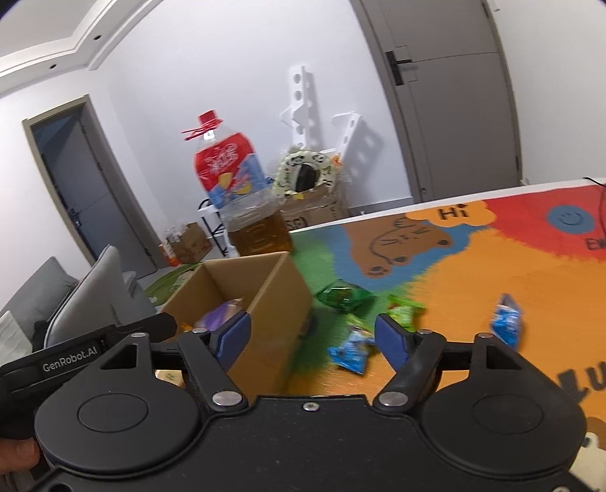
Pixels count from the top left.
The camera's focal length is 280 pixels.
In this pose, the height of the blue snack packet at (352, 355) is 1.1 inches.
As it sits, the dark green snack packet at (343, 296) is 1.3 inches tall.
